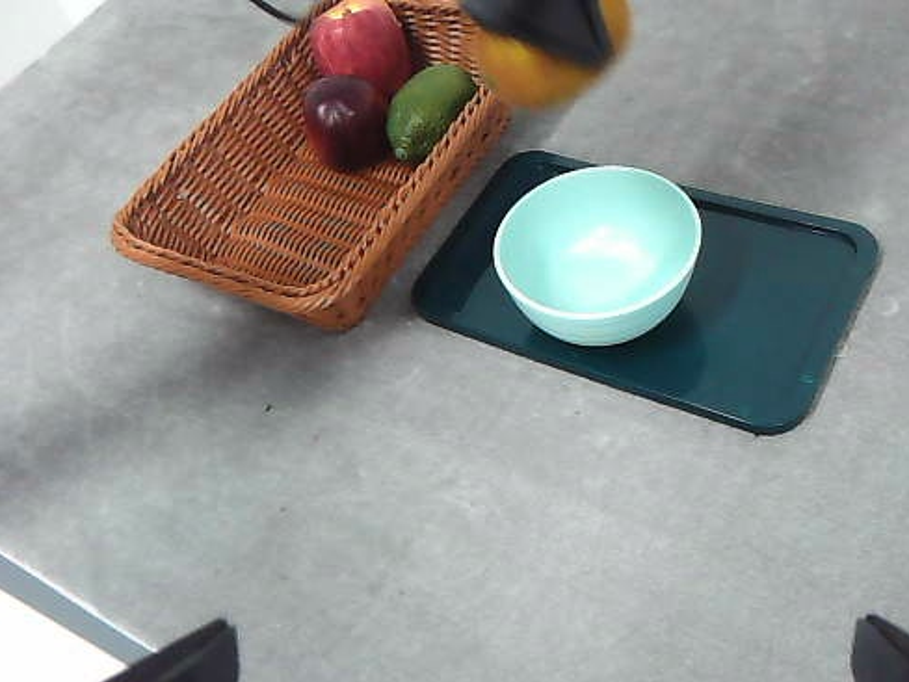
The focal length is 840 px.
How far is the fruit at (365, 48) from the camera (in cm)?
60.6
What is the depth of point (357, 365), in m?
0.538
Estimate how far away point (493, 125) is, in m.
0.601
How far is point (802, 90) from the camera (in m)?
0.608
